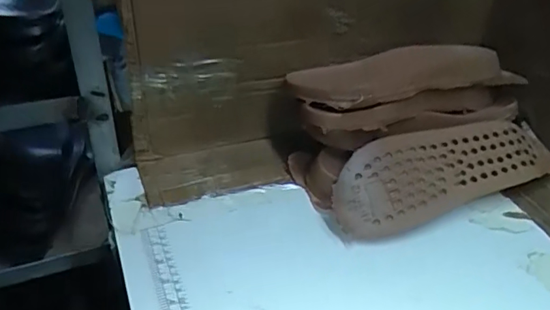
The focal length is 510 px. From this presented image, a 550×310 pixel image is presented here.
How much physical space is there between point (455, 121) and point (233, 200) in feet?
0.979

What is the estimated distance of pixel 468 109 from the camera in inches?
25.80

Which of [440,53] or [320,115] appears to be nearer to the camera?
[320,115]

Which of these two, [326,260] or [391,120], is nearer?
[326,260]

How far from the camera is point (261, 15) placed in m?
0.520

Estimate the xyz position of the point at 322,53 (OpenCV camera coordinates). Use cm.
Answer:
(6.3, -13.5, 67.4)

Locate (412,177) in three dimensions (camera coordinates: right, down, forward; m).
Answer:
(0.153, 0.025, 0.566)

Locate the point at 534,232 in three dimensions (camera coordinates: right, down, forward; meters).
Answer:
(0.288, 0.085, 0.564)

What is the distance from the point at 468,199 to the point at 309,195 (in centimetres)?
18.2

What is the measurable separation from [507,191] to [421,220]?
0.418 feet

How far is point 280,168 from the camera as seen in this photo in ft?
2.048

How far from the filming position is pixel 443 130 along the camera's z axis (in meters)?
0.609

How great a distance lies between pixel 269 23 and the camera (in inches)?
21.62

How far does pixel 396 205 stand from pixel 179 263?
0.770 ft

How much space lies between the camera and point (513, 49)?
67.0 centimetres

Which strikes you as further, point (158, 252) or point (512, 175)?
point (512, 175)

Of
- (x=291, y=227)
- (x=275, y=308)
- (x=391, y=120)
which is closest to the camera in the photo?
(x=275, y=308)

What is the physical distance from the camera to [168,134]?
2.052 feet

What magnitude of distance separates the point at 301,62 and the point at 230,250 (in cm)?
28.3

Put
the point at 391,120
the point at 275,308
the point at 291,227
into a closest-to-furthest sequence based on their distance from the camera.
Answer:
the point at 275,308 → the point at 291,227 → the point at 391,120

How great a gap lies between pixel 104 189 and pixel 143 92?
4.66 inches

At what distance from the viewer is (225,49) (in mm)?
610

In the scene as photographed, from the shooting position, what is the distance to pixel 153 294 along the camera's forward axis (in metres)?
0.479
